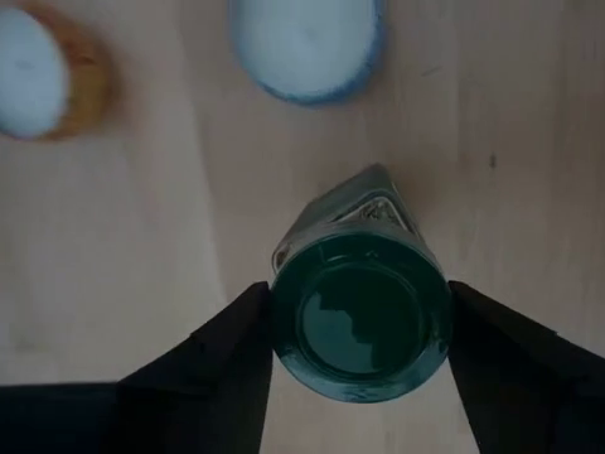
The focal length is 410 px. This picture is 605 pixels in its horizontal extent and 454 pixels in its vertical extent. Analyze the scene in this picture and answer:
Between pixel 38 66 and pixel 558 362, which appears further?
pixel 38 66

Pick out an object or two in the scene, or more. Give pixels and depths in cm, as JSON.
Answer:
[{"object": "green-lidded jar", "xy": [363, 319], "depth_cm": 10.0}]

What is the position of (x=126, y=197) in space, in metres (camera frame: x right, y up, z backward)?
(-0.099, 0.017, -0.237)

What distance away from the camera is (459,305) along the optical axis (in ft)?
0.29

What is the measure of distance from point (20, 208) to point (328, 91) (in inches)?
8.01

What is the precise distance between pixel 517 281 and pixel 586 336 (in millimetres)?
49

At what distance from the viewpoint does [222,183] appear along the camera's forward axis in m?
0.22

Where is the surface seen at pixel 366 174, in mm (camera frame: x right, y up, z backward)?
(31, 26, -199)

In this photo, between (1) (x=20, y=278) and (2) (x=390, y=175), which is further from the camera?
(1) (x=20, y=278)

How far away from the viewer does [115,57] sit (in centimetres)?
21.5

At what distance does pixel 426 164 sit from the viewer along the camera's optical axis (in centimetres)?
20.1

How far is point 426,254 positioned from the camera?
0.331ft

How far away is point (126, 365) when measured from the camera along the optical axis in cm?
27.2

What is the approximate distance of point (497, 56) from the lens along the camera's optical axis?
0.18 meters

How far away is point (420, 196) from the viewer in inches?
8.09

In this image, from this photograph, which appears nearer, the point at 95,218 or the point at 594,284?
the point at 594,284

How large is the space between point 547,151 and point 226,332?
181mm

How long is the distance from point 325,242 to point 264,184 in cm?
12.6
